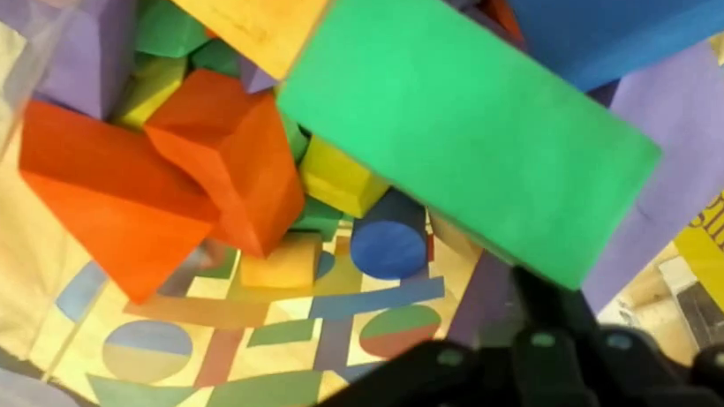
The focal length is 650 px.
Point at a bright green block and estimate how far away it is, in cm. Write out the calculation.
Pixel: (414, 89)
Edge pixels: (318, 27), (617, 224)
Apparent size = √((617 − 318)² + (224 − 27)²) = 358 px
True size ≈ 8.0 cm
Distance = focal length × true size / apparent size = 650 × 8.0 / 358 = 14.5 cm
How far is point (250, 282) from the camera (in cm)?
32.2
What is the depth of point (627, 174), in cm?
14.4
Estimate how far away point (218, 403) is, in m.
0.269
